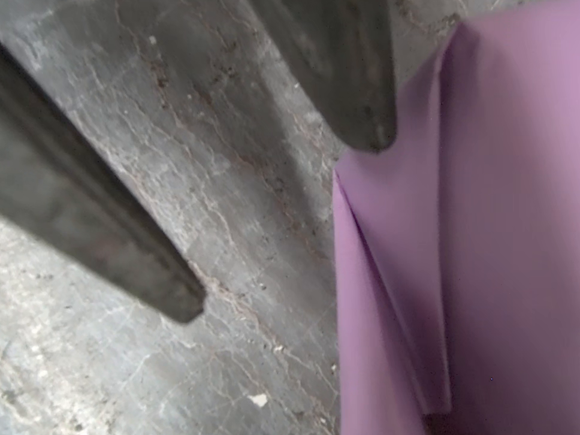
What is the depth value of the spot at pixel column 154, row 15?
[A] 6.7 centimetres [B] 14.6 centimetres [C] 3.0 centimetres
[B] 14.6 centimetres
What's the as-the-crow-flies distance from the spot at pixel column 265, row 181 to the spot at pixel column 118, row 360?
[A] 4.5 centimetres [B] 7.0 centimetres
[B] 7.0 centimetres
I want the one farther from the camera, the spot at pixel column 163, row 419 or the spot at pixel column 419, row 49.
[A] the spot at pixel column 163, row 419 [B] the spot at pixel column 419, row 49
[B] the spot at pixel column 419, row 49
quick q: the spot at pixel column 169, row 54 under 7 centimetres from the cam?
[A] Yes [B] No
[B] No
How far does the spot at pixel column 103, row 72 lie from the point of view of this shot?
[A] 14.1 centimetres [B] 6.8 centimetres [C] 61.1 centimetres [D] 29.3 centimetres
[A] 14.1 centimetres
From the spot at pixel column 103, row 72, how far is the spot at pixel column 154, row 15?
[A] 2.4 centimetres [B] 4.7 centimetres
[A] 2.4 centimetres
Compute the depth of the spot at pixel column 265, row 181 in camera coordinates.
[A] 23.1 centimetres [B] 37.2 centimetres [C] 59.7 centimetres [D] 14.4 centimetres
[D] 14.4 centimetres
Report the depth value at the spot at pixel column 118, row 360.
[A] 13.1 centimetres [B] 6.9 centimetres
[A] 13.1 centimetres
